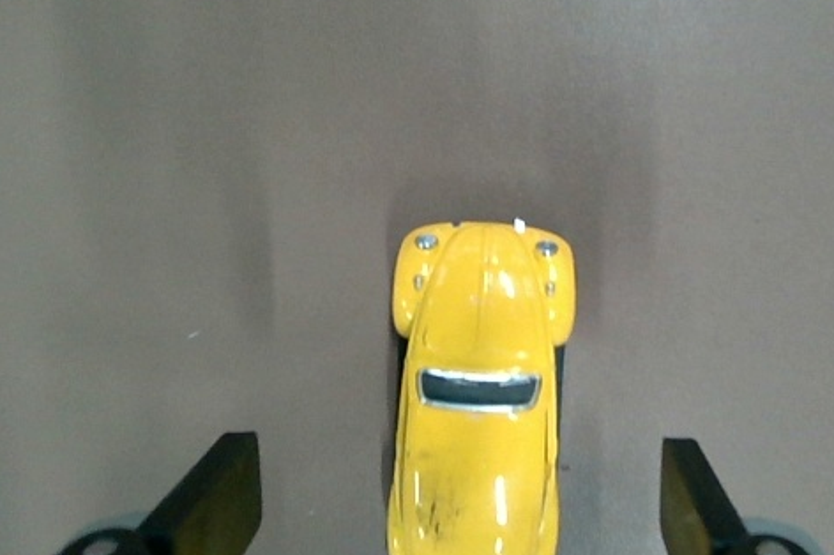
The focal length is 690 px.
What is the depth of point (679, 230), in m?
0.198
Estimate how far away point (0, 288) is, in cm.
19.4
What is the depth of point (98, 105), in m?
0.191
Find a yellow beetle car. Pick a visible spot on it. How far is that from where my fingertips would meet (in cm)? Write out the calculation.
Where the fingertips would meet: at (466, 451), depth ≈ 16.4 cm
Yellow beetle car: at (477, 418), depth ≈ 15.8 cm
Forward = object depth - fingertip depth = 15.8 - 16.4 = -0.6 cm
Right of the fingertips ≈ 0.3 cm
Down from the fingertips ≈ -1.0 cm
Distance = √(forward² + right² + down²) = √((-0.6)² + 0.3² + (-1.0)²) = 1.2 cm
